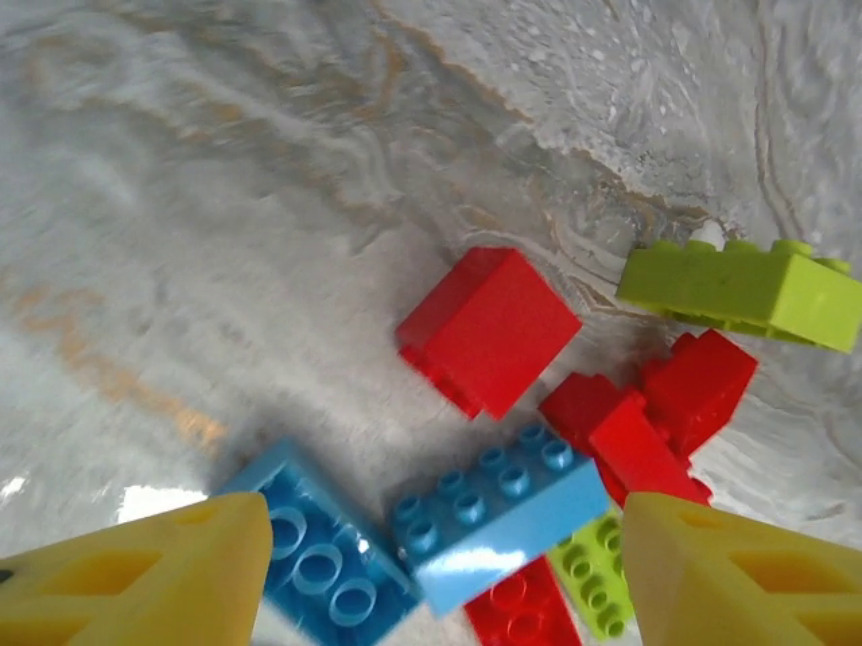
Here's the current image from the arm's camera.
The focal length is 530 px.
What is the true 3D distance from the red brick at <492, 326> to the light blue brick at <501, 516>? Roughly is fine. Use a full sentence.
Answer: The real-world distance between the red brick at <492, 326> and the light blue brick at <501, 516> is approximately 6 centimetres.
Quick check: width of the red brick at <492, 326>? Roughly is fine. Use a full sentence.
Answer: In reality, the red brick at <492, 326> is 4 centimetres wide.
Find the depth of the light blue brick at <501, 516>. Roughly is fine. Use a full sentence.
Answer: The light blue brick at <501, 516> sits 15 centimetres from the camera.
